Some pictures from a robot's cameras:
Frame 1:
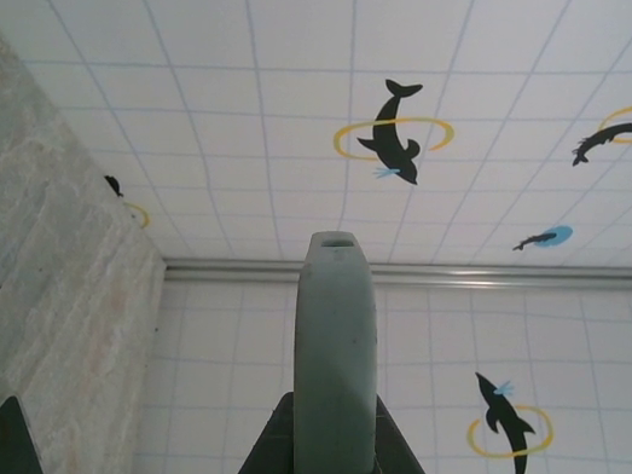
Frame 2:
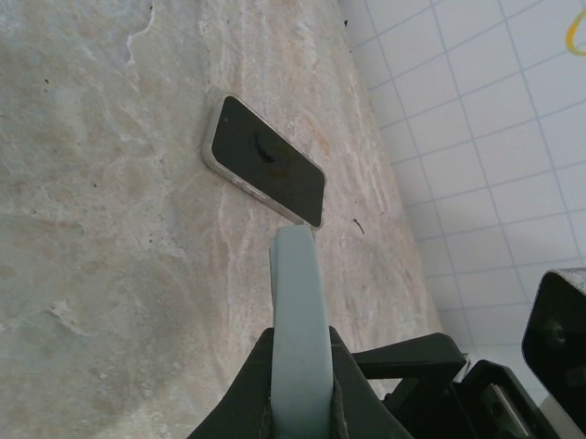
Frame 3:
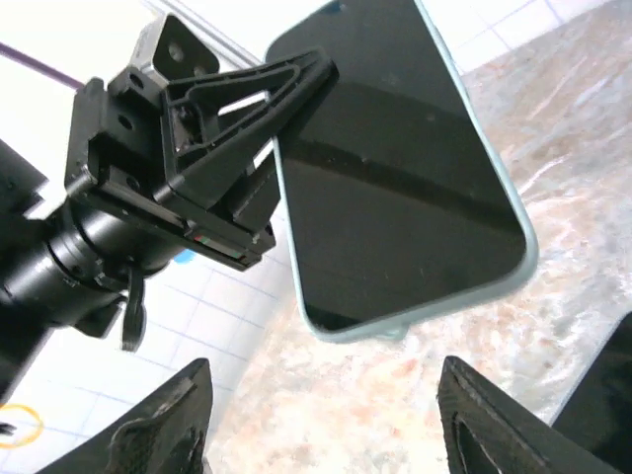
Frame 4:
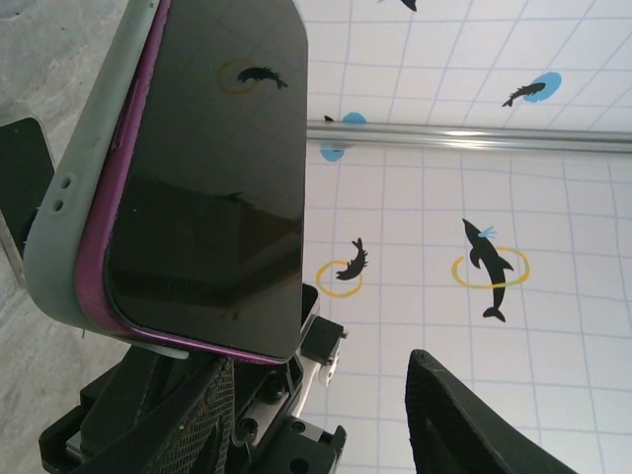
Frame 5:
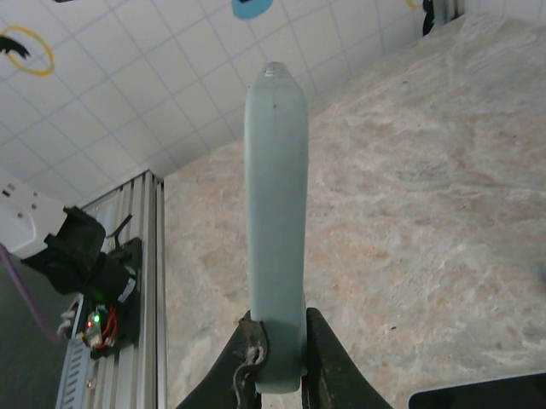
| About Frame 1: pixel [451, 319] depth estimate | 80.2 centimetres |
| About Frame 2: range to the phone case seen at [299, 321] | 7.8 centimetres |
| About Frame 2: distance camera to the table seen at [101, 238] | 21.7 centimetres |
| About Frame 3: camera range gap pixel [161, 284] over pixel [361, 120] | 57.1 centimetres |
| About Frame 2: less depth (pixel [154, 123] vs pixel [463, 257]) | Pixel [154, 123] |
